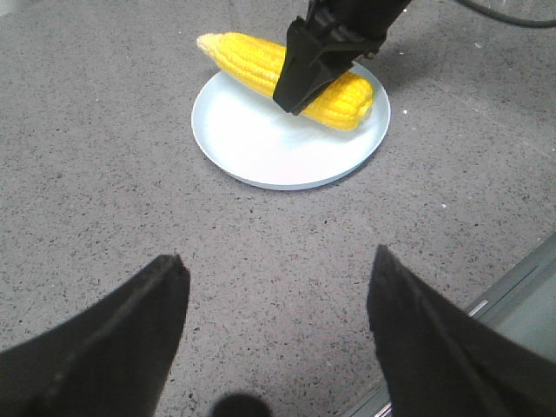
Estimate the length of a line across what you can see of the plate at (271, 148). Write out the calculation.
Real size ≈ 17.5 cm
Opposite edges: (193, 134), (389, 124)
Apparent size = √((389 - 193)² + (134 - 124)²) = 196 px
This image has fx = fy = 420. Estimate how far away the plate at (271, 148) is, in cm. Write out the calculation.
Depth = focal length · real size / apparent size = 420 · 17.5 / 196 = 37.5 cm
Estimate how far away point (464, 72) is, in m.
0.44
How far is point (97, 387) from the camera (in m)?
0.07
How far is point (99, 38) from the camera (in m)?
0.53
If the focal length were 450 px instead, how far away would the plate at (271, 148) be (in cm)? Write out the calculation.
Depth = focal length · real size / apparent size = 450 · 17.5 / 196 = 40.2 cm
